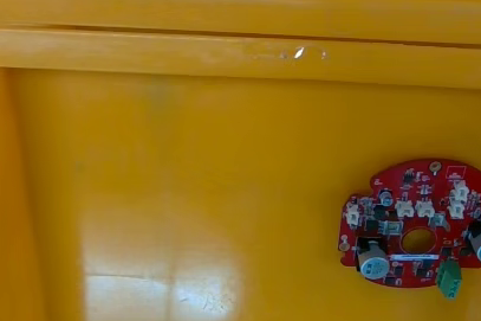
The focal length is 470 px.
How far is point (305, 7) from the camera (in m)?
0.17
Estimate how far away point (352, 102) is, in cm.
24.3
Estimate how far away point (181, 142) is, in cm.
25.2
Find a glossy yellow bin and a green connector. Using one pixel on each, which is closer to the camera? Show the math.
Glossy yellow bin: at (195, 44), depth ≈ 17.3 cm
Green connector: at (449, 275), depth ≈ 26.7 cm
Compare the depths: 17.3 < 26.7
Closer: glossy yellow bin
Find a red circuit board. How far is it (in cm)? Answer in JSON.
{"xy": [378, 214], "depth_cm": 25.6}
